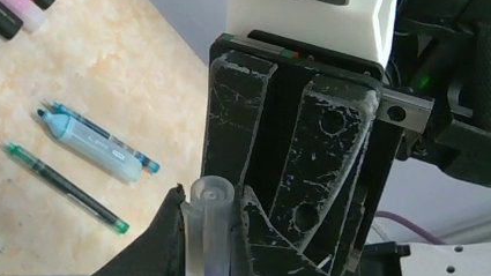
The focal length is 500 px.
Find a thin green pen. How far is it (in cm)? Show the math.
Location: (52, 178)
Edges: (3, 142), (126, 230)
Size in pixels = sqrt((126 - 3)**2 + (230 - 142)**2) = 151 px
Actual size ~ 11.8 cm
Distance from the camera = focal length * actual size / size in pixels = 500 * 11.8 / 151 = 39.1 cm
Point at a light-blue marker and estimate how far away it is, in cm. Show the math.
Location: (76, 135)
Edges: (37, 110), (140, 175)
Size in pixels = sqrt((140 - 37)**2 + (175 - 110)**2) = 122 px
Actual size ~ 10.4 cm
Distance from the camera = focal length * actual size / size in pixels = 500 * 10.4 / 122 = 42.6 cm
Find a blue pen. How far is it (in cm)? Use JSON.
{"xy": [59, 109], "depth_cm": 41.0}
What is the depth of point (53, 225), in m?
0.369
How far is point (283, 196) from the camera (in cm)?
16.6
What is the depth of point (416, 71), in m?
0.238
